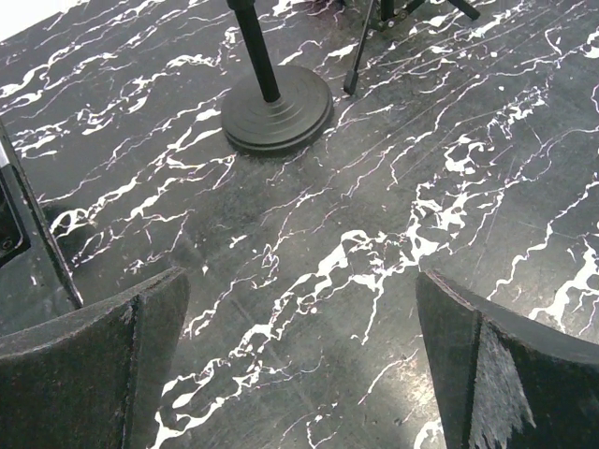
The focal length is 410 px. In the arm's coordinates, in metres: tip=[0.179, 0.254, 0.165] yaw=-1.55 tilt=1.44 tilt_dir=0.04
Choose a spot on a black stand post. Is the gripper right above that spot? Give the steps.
Black stand post: pixel (275, 119)
Where the gripper would land: (345, 371)
Offset right in the picture ~ -0.052 m
Offset up in the picture ~ 0.222 m
Picture right, in the arm's axes = (cos(yaw), sin(yaw)) = (cos(-1.55), sin(-1.55)) = (0.021, -1.000)
Picture up, in the arm's axes = (-sin(yaw), cos(yaw)) = (1.000, 0.021)
Move = offset right * picture right + offset up * picture up = -0.052 * (0.021, -1.000) + 0.222 * (1.000, 0.021) = (0.221, 0.057) m
Target = tip + move = (0.179, 0.254) + (0.221, 0.057) = (0.400, 0.311) m
Distance to move = sqrt(0.221**2 + 0.057**2) = 0.228 m
Lined up (within 0.02 m)? 0.228 >= 0.02, so no
